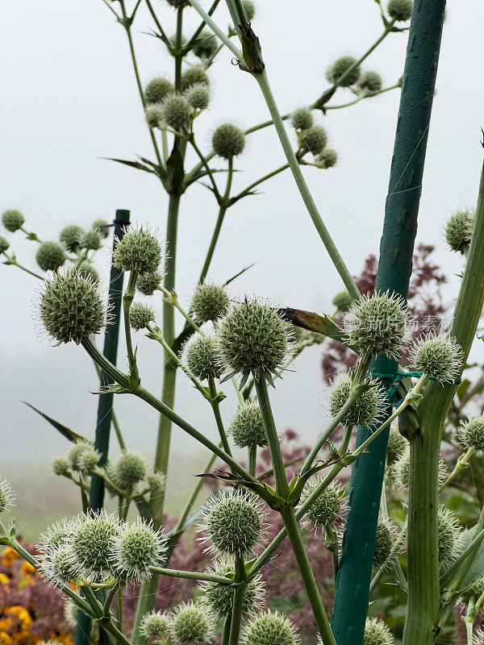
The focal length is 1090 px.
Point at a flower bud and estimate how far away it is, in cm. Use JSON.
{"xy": [248, 426], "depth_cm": 35.3}
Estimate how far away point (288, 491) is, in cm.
29.1
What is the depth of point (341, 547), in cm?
36.2
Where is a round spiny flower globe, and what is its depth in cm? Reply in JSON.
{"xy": [254, 339], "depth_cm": 29.1}
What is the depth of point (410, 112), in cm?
36.5
